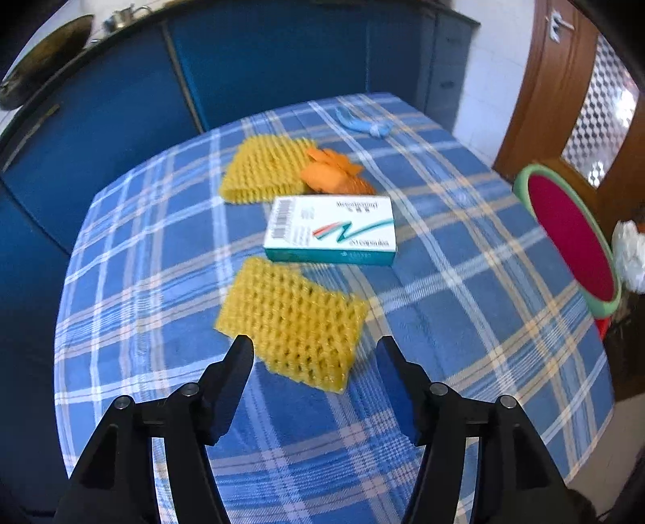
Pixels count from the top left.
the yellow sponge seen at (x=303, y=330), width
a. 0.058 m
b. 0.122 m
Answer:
a
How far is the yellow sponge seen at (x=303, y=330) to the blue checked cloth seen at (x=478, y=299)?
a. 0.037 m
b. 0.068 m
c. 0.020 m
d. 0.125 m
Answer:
d
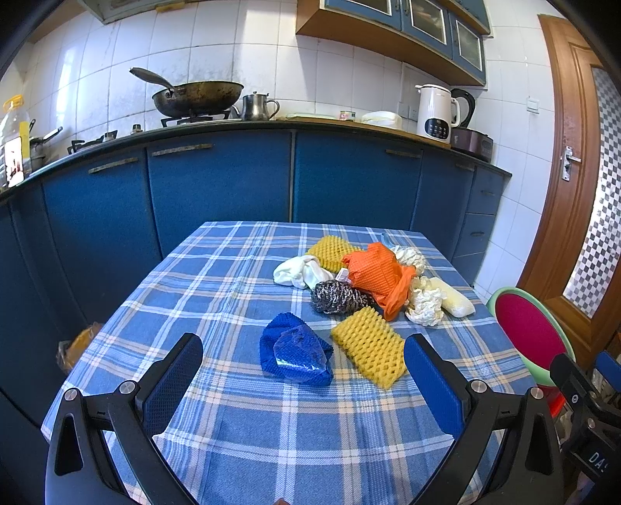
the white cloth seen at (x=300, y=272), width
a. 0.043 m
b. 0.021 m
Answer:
a
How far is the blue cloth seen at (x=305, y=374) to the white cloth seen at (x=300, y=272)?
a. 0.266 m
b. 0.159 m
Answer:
b
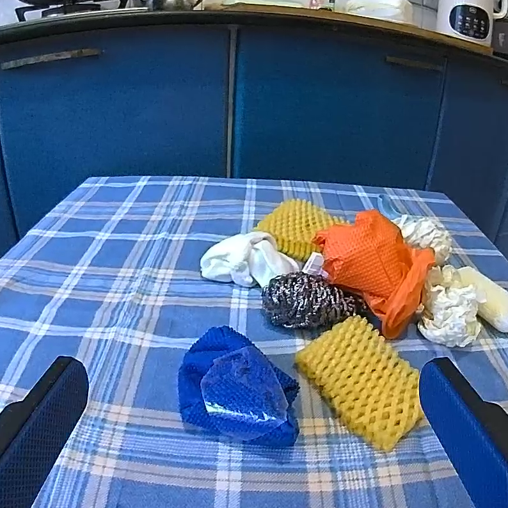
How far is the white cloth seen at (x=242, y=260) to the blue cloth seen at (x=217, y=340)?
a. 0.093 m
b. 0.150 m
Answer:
a
